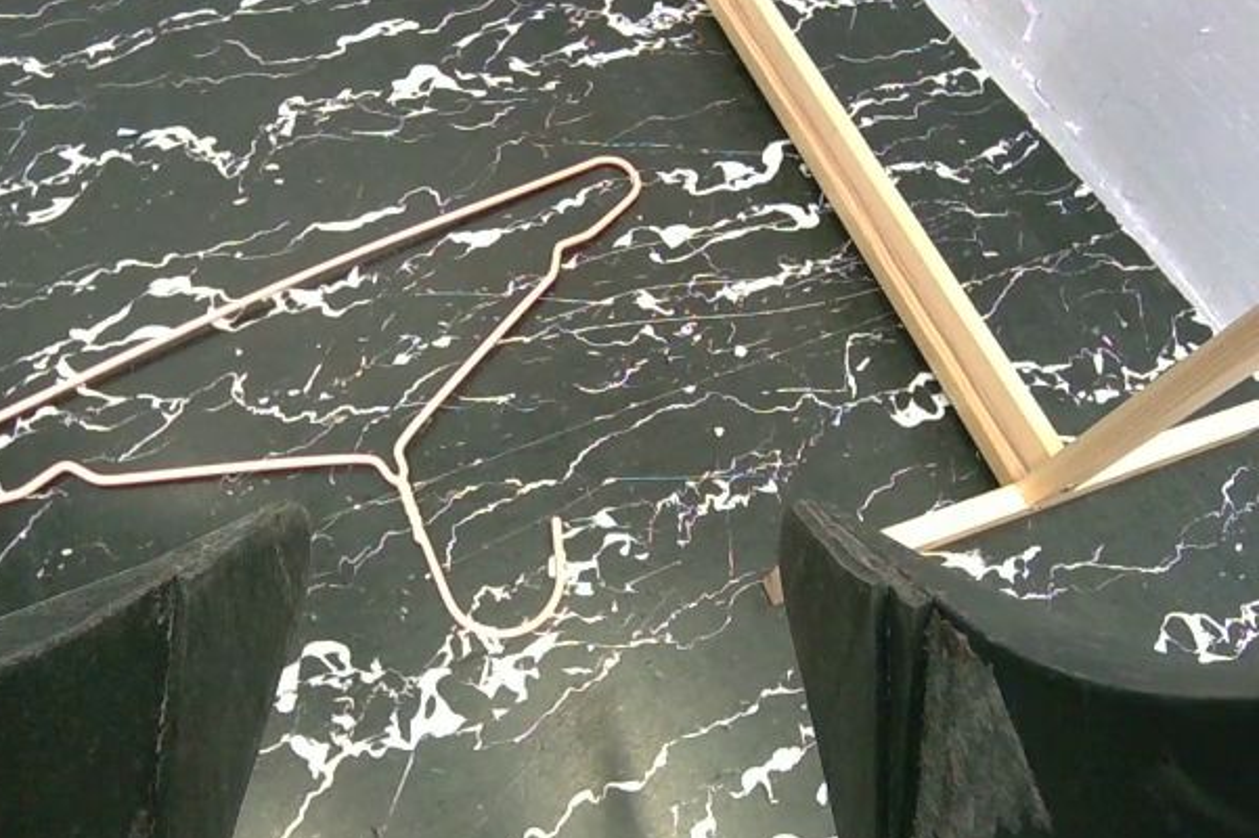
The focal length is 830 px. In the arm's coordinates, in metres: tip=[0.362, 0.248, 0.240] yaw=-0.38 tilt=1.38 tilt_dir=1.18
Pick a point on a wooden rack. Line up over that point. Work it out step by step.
Wooden rack: pixel (1042, 472)
Going straight down, the gripper lands at: (536, 718)
Error right in the picture ≈ 0.221 m
Error up in the picture ≈ 0.095 m
Picture right, in the arm's axes = (cos(yaw), sin(yaw)) = (cos(-0.38), sin(-0.38)) = (0.929, -0.371)
Picture up, in the arm's axes = (-sin(yaw), cos(yaw)) = (0.371, 0.929)
Move = error right · picture right + error up · picture up = 0.221 · (0.929, -0.371) + 0.095 · (0.371, 0.929) = (0.241, 0.006) m
Goal = tip + move = (0.362, 0.248) + (0.241, 0.006) = (0.603, 0.254) m
Length of the move = √(0.241² + 0.006²) = 0.241 m
Lined up already (within 0.02 m)? 0.241 ≥ 0.02, so no
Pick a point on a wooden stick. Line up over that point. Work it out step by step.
Wooden stick: pixel (996, 405)
Going straight down, the gripper lands at: (536, 718)
Error right in the picture ≈ 0.213 m
Error up in the picture ≈ 0.133 m
Picture right, in the arm's axes = (cos(yaw), sin(yaw)) = (cos(-0.38), sin(-0.38)) = (0.929, -0.371)
Picture up, in the arm's axes = (-sin(yaw), cos(yaw)) = (0.371, 0.929)
Move = error right · picture right + error up · picture up = 0.213 · (0.929, -0.371) + 0.133 · (0.371, 0.929) = (0.247, 0.045) m
Goal = tip + move = (0.362, 0.248) + (0.247, 0.045) = (0.609, 0.293) m
Length of the move = √(0.247² + 0.045²) = 0.251 m
Lined up already (within 0.02 m)? 0.251 ≥ 0.02, so no
